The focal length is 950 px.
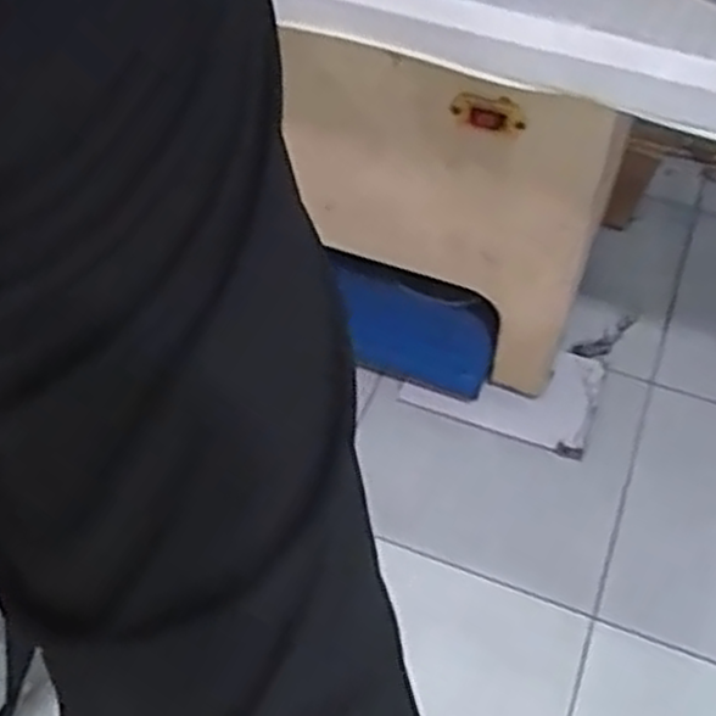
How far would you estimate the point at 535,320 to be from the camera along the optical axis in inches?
53.40

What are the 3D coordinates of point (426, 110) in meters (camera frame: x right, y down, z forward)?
(0.083, -0.300, 1.134)

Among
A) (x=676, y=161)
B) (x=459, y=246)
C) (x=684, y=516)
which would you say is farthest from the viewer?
(x=676, y=161)

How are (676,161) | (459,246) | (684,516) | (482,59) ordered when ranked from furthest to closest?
(676,161)
(684,516)
(459,246)
(482,59)

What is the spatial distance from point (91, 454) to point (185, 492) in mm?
20

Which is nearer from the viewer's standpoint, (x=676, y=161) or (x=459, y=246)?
(x=459, y=246)

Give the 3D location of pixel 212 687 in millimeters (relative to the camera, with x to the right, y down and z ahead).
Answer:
(-29, 65, 196)

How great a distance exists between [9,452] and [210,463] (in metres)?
0.042

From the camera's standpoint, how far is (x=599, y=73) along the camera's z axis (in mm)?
794

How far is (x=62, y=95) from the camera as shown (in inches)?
6.44

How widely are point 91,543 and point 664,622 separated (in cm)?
127.6

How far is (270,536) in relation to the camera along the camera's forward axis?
0.624 ft

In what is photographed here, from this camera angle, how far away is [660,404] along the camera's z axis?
5.095 ft

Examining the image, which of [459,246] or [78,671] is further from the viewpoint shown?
[459,246]

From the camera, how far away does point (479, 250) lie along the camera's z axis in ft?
4.248

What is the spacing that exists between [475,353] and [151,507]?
1.278m

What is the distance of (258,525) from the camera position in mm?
190

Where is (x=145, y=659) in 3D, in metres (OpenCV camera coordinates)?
(-0.043, 0.061, 0.199)

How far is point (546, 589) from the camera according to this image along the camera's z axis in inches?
53.83

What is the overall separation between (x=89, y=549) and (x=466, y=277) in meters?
1.176

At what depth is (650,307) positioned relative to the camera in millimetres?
1636

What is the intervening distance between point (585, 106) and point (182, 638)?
0.924 m
